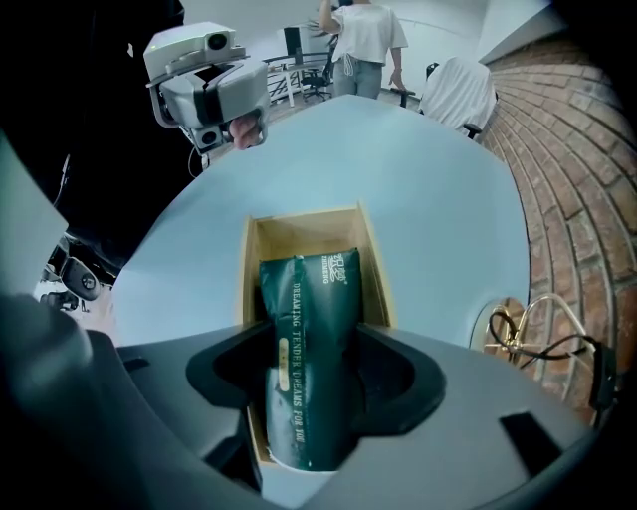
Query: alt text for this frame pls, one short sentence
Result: A gripper's dark jaws around a green packet with printed lettering, over an open wooden box.
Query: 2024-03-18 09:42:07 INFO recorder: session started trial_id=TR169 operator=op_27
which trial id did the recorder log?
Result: TR169
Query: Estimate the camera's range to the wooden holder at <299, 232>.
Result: Somewhere near 6.6 inches.
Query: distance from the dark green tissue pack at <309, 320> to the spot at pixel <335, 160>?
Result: I get 12.3 inches.
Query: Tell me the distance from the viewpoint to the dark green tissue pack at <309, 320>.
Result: About 3.5 inches from the camera.
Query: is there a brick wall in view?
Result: Yes, on the right
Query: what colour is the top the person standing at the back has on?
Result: White
